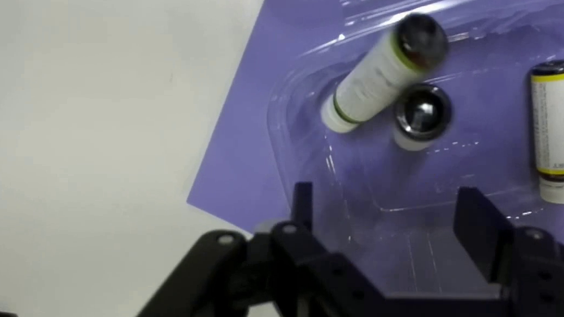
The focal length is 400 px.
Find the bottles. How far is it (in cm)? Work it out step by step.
Pixel: (559, 123)
Edges: (556, 60), (562, 204)
Size in the image = sqrt((562 - 556)^2 + (204 - 60)^2) = 144 px
Real size: about 8.2 cm
Depth = focal length * real size / size in the image = 400 * 8.2 / 144 = 22.8 cm
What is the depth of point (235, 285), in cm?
11.1
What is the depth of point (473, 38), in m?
0.225
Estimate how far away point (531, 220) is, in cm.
25.5
